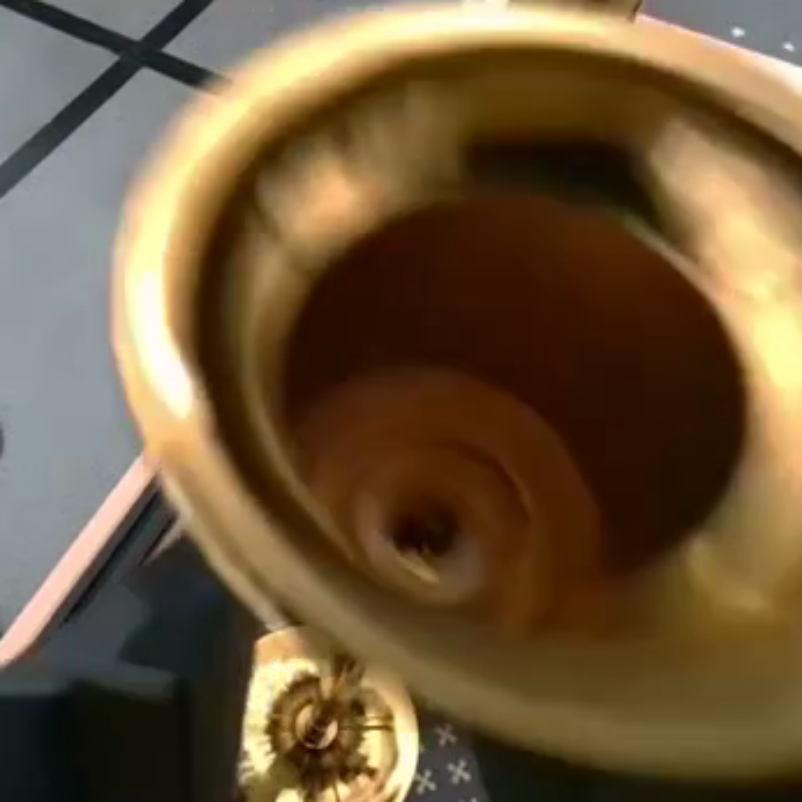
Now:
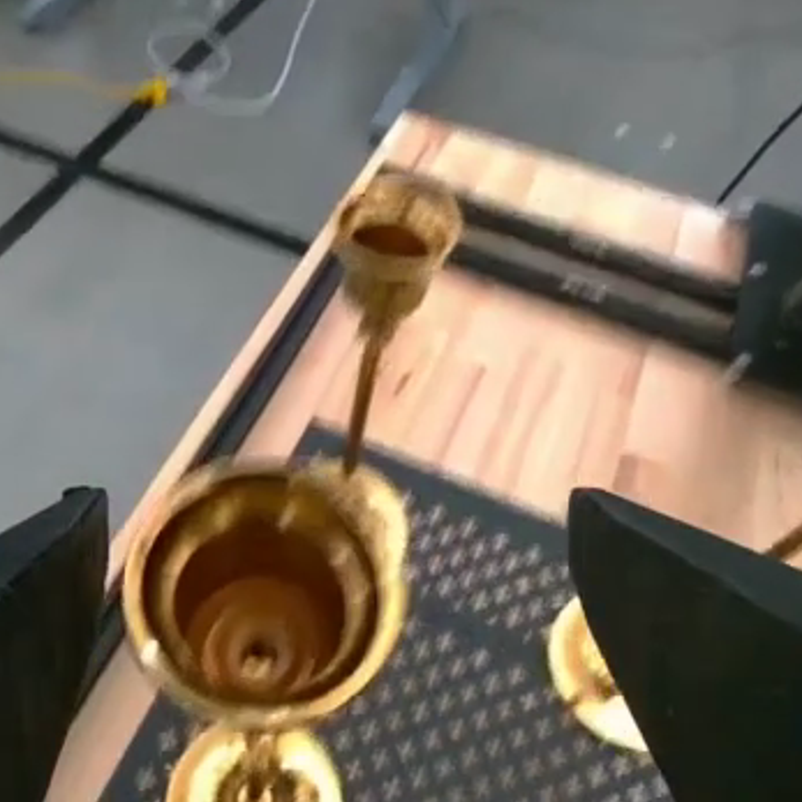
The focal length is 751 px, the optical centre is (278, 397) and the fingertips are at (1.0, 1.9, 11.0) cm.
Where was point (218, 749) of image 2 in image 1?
[273, 662]
